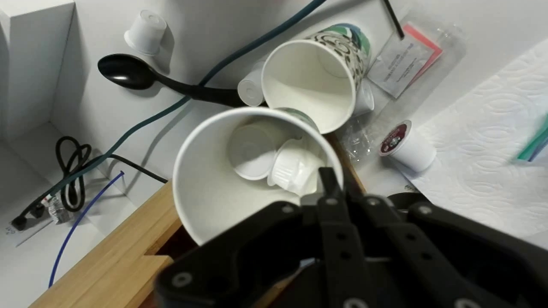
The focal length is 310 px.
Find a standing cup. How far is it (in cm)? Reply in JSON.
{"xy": [314, 86], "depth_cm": 29.5}
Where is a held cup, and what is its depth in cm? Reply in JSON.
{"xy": [226, 196], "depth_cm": 22.0}
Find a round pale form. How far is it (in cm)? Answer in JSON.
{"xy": [251, 149], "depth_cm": 22.4}
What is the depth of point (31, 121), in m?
0.76
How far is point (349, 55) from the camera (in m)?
0.27
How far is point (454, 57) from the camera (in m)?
0.30
